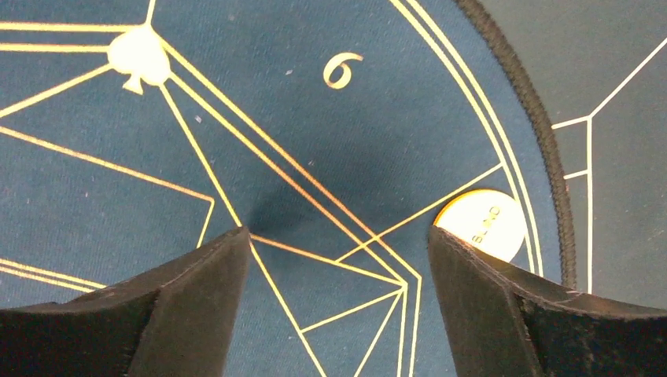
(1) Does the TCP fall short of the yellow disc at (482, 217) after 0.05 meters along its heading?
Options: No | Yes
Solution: No
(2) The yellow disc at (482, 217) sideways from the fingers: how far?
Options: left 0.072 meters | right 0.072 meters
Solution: right 0.072 meters
